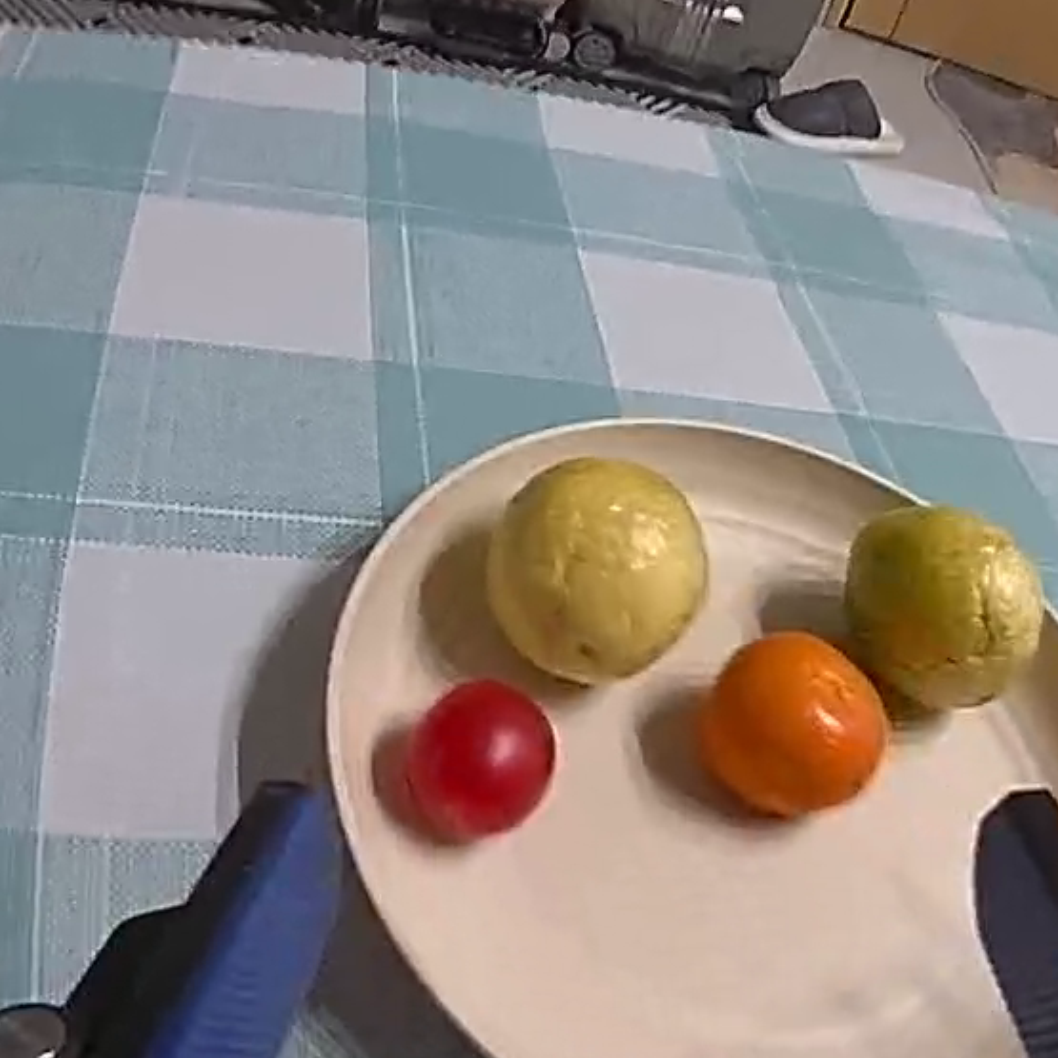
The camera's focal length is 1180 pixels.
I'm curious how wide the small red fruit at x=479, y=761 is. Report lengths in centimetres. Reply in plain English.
The small red fruit at x=479, y=761 has a width of 4.1 cm.

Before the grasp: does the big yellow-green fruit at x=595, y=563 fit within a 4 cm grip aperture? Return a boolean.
False

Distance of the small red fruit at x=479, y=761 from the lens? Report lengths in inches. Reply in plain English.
The small red fruit at x=479, y=761 is at a depth of 10.7 in.

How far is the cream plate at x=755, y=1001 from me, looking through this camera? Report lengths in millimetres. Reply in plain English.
From the lens, the cream plate at x=755, y=1001 is about 280 mm away.

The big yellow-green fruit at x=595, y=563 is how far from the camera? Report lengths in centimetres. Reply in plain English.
The big yellow-green fruit at x=595, y=563 appears at a camera distance of 30.1 cm.

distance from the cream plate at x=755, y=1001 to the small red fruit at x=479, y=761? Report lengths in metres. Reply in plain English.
The distance from the cream plate at x=755, y=1001 to the small red fruit at x=479, y=761 is 0.095 m.

